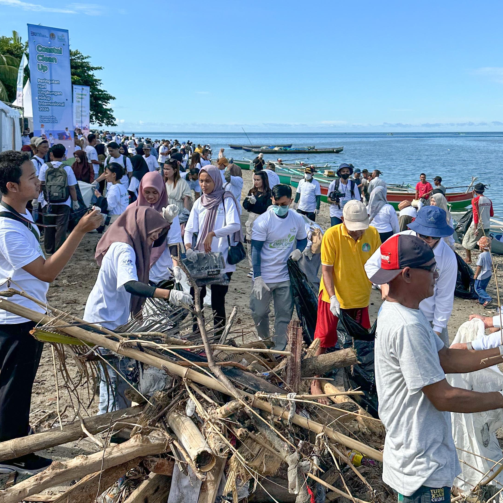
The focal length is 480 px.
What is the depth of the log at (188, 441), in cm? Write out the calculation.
Opposite edges: (173, 411), (211, 468)
Physical size ≈ 33.3 cm
Size in the image = sqrt((211 - 173)^2 + (468 - 411)^2) = 69 px
Distance = focal length * physical size / size in the image = 480 * 33.3 / 69 = 231.7 cm
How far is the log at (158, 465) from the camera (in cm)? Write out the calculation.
Opposite edges: (142, 462), (173, 468)
Physical size ≈ 16.3 cm
Size in the image = sqrt((173 - 142)^2 + (468 - 462)^2) = 32 px
Distance = focal length * physical size / size in the image = 480 * 16.3 / 32 = 244.5 cm
